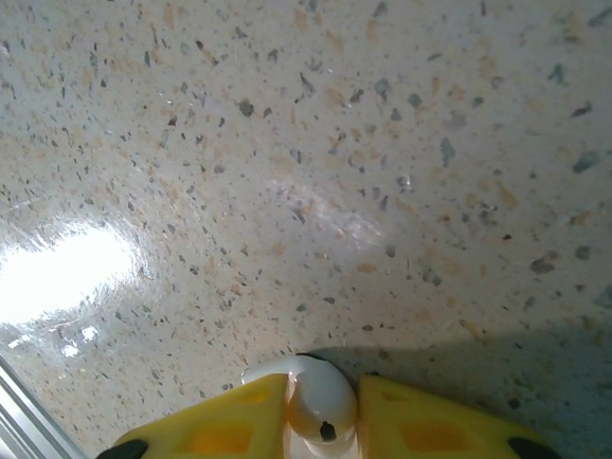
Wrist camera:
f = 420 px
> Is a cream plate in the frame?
no
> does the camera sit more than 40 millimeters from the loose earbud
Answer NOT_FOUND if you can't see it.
yes
